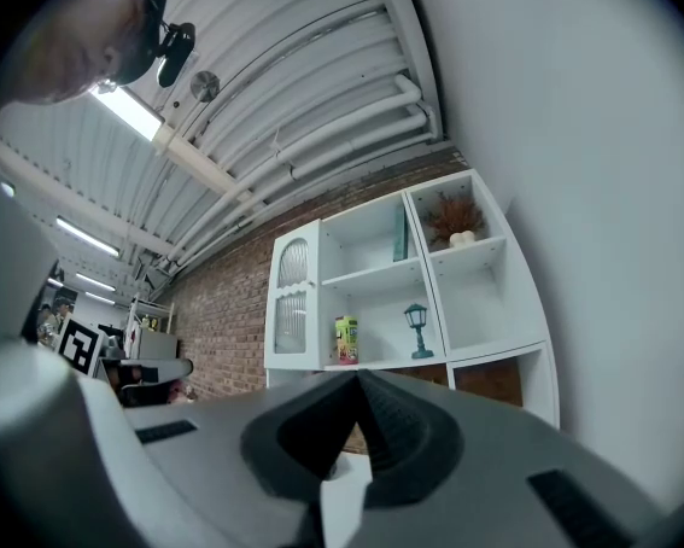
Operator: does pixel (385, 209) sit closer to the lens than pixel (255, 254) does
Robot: yes
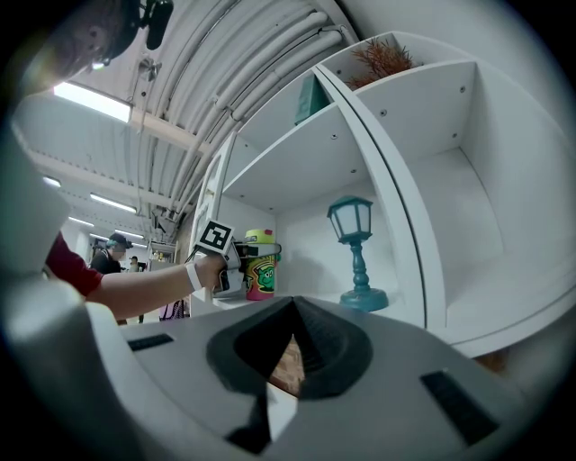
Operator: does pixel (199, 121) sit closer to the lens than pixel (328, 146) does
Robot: no
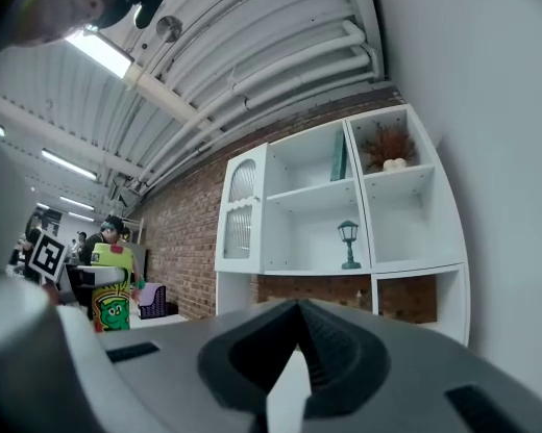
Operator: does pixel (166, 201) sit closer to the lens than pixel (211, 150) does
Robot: no
